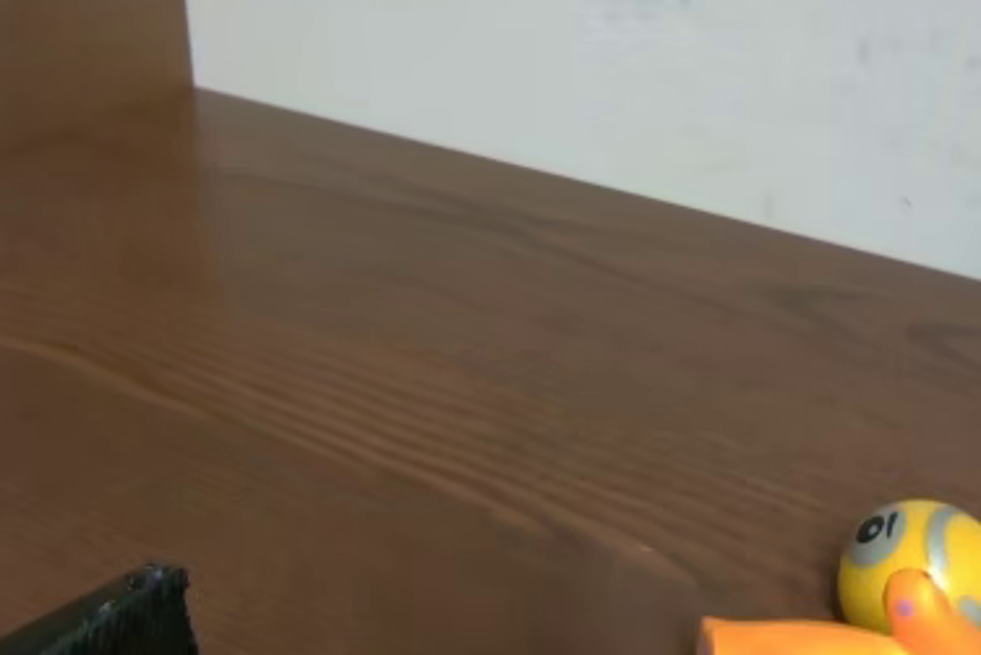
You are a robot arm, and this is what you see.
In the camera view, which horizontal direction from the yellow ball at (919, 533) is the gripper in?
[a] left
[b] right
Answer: [a]
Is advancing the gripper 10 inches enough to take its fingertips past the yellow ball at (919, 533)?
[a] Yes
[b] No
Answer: [a]
